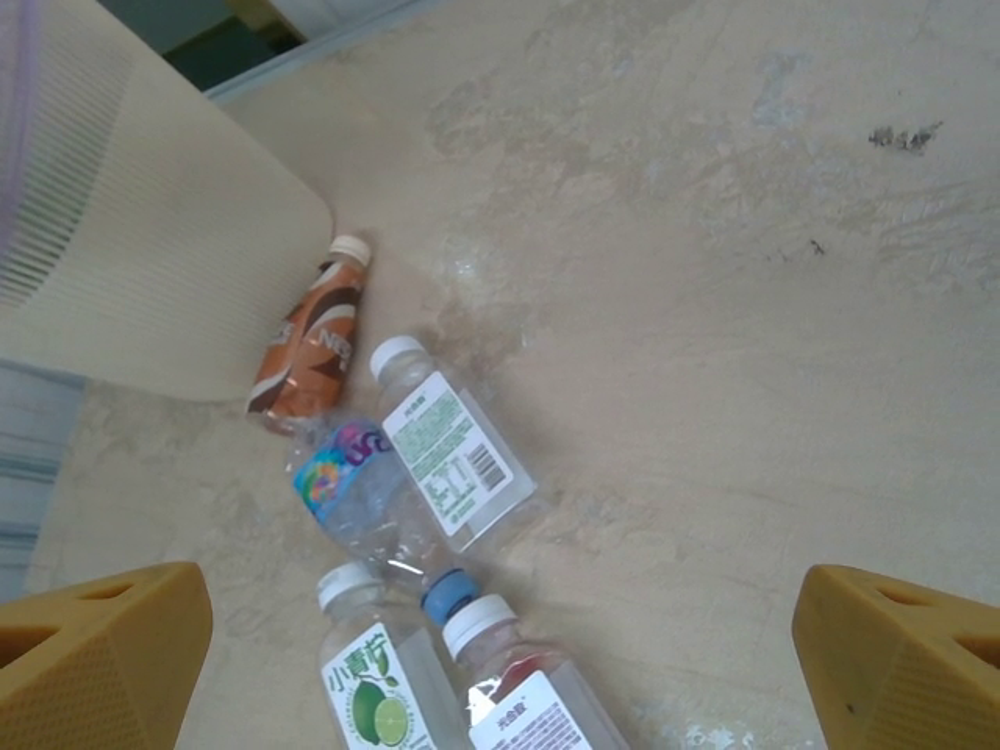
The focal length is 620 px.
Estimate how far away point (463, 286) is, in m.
0.46
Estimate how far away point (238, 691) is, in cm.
44.4
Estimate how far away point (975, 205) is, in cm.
30.7
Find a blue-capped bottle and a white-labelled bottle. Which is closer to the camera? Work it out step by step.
Blue-capped bottle: at (349, 475), depth ≈ 38.9 cm
White-labelled bottle: at (386, 686), depth ≈ 33.8 cm
Comparison: 33.8 < 38.9
Closer to the camera: white-labelled bottle
